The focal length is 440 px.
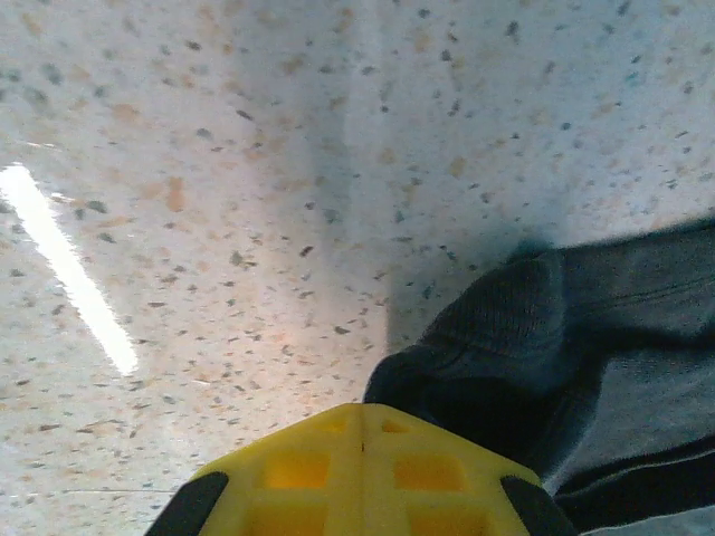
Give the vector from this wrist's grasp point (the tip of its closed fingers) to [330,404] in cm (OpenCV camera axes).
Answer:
(-1.0, 0.9, 4.4)

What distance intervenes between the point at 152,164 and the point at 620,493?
222 mm

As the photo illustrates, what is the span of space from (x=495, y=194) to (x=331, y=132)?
4.4cm

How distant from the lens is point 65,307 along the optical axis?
9.5cm

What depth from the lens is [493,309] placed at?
0.109m

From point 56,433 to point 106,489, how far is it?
32 mm

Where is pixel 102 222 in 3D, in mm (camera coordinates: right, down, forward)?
(-51, -9, 87)

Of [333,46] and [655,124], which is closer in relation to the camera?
[333,46]

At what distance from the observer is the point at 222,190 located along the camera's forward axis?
0.089 meters

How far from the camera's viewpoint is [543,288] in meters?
0.111

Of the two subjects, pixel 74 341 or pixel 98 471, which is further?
pixel 98 471

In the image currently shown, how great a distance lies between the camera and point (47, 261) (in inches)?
3.48

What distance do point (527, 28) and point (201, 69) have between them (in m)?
0.063

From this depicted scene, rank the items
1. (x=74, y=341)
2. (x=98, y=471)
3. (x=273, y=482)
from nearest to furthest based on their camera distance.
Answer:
(x=273, y=482) < (x=74, y=341) < (x=98, y=471)

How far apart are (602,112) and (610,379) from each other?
0.284ft

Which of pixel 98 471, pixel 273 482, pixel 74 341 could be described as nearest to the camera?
pixel 273 482

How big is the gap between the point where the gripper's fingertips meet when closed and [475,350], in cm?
3.3

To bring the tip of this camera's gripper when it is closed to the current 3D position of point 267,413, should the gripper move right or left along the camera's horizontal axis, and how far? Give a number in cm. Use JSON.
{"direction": "left", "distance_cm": 2.9}

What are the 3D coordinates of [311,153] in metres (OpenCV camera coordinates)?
(-0.009, -0.023, 0.088)

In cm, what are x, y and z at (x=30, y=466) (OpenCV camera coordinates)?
(-9.2, 5.6, 12.2)

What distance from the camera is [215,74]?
0.076m

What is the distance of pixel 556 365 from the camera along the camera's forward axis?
121mm

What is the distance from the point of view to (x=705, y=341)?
0.146 metres

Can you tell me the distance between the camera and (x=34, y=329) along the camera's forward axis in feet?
0.318

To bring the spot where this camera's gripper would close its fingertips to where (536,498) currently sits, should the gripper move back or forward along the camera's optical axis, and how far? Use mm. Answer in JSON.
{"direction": "back", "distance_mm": 36}

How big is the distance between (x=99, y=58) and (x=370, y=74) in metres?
0.046

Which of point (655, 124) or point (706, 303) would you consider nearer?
point (655, 124)
